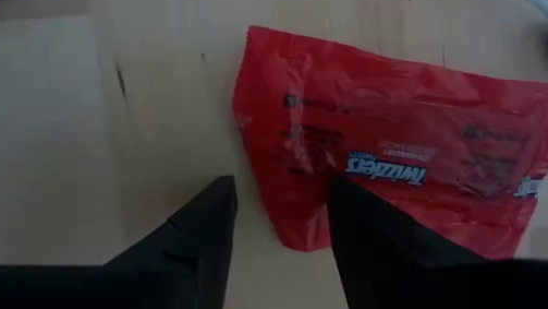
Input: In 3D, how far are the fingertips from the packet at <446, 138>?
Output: 5.1 cm
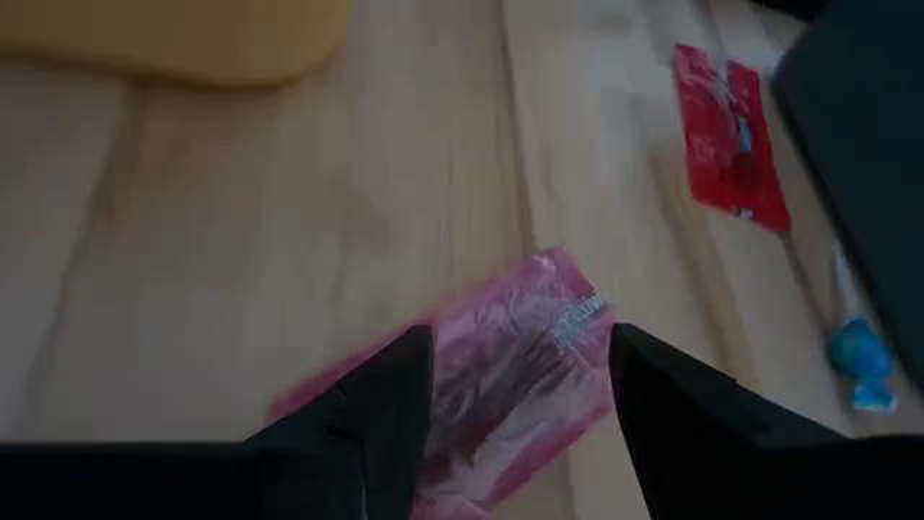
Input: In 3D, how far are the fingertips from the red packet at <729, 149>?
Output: 19.6 cm
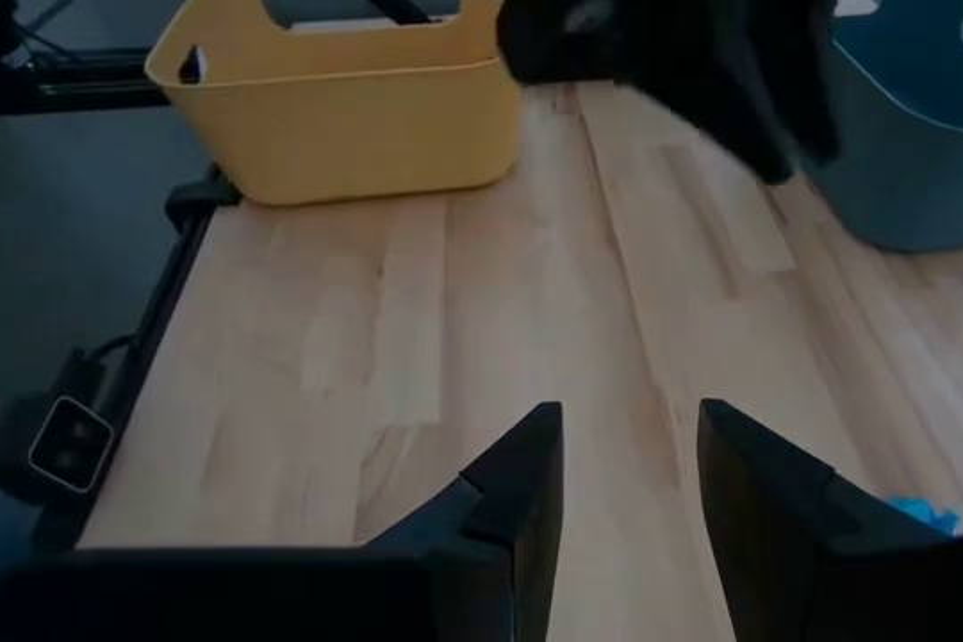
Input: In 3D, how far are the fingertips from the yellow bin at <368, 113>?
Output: 39.1 cm
